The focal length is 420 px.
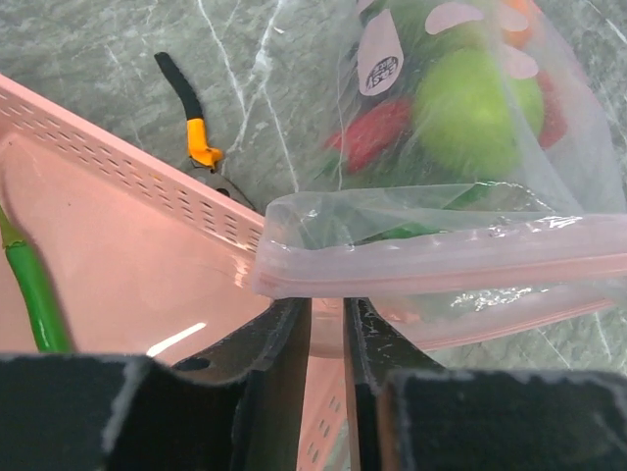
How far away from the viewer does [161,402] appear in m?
0.038

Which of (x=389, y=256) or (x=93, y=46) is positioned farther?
(x=93, y=46)

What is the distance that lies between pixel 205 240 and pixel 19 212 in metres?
0.116

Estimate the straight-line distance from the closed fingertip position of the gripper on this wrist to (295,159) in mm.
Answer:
188

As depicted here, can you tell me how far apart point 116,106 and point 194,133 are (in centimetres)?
6.3

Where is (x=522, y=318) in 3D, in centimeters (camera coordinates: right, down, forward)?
(7.1, 2.8, 13.9)

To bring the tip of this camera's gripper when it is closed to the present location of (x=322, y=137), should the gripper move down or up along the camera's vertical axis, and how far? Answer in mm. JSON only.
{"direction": "up", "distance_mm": 93}

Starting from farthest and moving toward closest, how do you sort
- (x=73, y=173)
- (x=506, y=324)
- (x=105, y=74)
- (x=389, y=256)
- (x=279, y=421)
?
(x=105, y=74) > (x=73, y=173) > (x=506, y=324) > (x=389, y=256) > (x=279, y=421)

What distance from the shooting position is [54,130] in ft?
0.809

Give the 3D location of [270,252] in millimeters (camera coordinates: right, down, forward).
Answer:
(-12, 5, 127)

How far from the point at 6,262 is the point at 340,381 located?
0.727 ft

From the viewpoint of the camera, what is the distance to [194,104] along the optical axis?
30.9cm

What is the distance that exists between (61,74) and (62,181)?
8.1 centimetres

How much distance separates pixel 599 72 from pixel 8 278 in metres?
0.509

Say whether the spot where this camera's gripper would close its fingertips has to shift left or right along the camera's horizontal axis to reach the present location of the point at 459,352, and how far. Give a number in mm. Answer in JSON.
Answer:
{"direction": "right", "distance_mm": 104}

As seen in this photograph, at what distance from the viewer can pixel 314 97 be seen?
33.4cm

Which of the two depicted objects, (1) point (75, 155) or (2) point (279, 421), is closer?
(2) point (279, 421)

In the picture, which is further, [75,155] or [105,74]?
[105,74]

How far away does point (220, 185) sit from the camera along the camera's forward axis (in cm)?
29.6

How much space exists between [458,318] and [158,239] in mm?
213

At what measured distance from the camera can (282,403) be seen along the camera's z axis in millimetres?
84

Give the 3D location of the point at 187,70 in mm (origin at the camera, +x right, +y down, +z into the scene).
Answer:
(-93, -123, 323)

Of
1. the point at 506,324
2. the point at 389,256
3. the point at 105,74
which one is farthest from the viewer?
the point at 105,74

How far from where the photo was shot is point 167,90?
0.317 metres

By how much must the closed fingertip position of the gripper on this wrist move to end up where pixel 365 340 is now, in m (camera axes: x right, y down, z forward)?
(0.006, 0.004, -0.060)

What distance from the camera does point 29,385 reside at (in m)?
0.035

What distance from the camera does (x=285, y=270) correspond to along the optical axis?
121 millimetres
